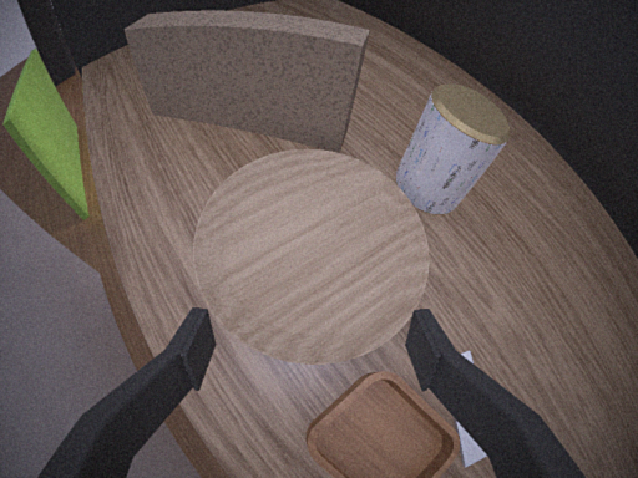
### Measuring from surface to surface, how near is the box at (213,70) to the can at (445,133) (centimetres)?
Roughly 6.3 cm

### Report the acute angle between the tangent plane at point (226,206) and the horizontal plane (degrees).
Roughly 28°

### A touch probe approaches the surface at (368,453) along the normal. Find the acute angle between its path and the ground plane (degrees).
Roughly 90°

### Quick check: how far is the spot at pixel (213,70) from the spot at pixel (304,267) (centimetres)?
Roughly 20.7 cm

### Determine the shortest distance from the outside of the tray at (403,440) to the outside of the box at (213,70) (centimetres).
Roughly 21.5 cm

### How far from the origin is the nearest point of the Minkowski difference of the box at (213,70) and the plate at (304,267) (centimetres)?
Roughly 1.5 cm

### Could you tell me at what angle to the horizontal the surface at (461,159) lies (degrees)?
Roughly 90°

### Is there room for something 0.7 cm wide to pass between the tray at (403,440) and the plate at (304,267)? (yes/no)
Yes

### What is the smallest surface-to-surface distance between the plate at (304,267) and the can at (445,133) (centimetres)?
Roughly 0.7 cm

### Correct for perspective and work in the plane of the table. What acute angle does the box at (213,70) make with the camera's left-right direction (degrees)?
Roughly 16°

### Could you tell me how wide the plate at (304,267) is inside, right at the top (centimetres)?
Roughly 19.4 cm

